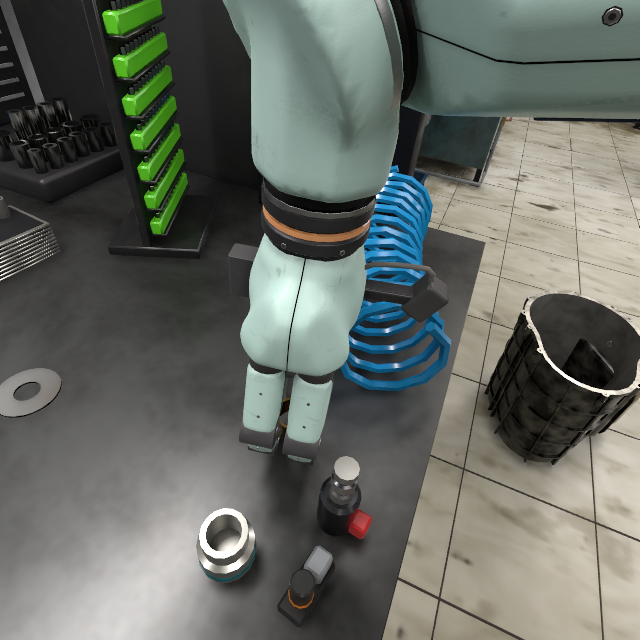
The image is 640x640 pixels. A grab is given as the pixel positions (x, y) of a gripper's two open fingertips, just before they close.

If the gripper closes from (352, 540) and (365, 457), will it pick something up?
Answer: Yes

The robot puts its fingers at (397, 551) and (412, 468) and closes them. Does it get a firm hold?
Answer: No

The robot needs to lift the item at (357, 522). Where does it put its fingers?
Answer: [[313, 526], [379, 470]]

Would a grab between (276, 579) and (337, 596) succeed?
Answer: Yes

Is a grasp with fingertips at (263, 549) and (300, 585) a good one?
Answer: No

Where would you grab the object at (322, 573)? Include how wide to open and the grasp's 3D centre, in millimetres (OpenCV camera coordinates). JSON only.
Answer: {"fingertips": [[285, 566], [331, 603]], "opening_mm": 38, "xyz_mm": [-8, 179, 281]}

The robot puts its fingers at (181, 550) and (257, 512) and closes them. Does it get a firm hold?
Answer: Yes

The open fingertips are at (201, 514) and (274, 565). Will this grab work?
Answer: Yes

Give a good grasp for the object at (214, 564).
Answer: [[182, 567], [270, 534]]

